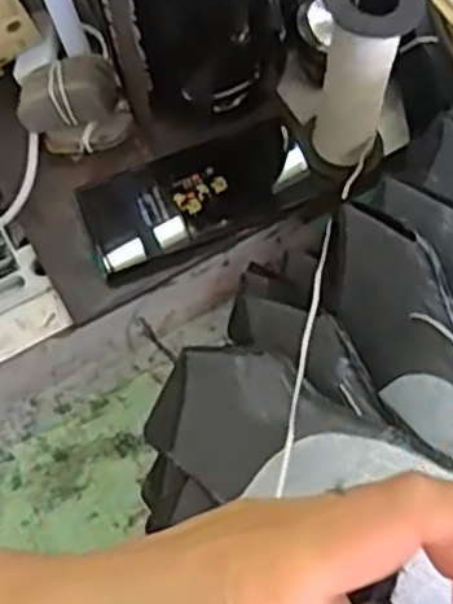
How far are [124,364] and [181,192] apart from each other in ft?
0.403

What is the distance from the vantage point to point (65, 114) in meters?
0.571

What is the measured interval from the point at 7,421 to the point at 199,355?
178 mm

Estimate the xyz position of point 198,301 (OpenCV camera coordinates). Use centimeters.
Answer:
(-1.8, -0.1, 59.1)

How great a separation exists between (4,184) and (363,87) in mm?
256

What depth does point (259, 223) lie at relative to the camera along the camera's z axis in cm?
56.2

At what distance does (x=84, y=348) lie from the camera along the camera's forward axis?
1.884ft

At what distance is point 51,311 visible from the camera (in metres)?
0.563

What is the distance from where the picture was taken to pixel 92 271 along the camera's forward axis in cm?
56.4

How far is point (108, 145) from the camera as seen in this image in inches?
23.06

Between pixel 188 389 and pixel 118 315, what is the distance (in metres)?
0.142

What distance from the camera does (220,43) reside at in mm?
561

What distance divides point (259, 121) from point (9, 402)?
0.255 metres

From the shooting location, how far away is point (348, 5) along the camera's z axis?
47.1 cm

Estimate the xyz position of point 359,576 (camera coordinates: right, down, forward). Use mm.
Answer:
(31, 64, 197)

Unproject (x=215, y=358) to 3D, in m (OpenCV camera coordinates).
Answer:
(-0.005, 0.030, 0.449)

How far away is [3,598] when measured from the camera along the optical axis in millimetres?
225

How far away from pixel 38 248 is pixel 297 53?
0.245 m
